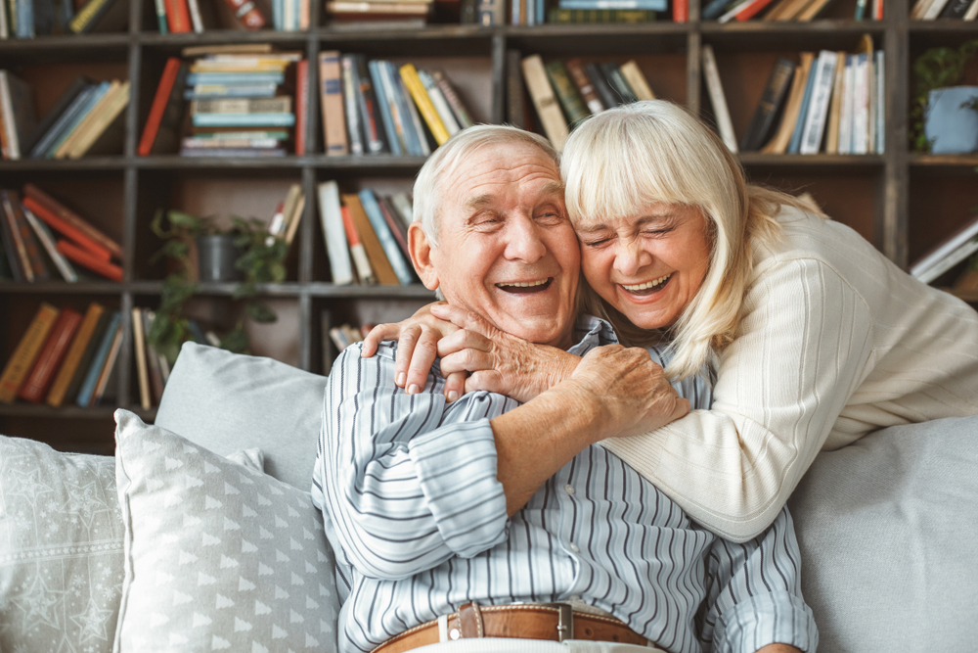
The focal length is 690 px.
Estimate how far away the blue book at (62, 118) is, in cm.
283.6
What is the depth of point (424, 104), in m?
2.695
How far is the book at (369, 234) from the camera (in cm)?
275.6
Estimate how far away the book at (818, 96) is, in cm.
255.7
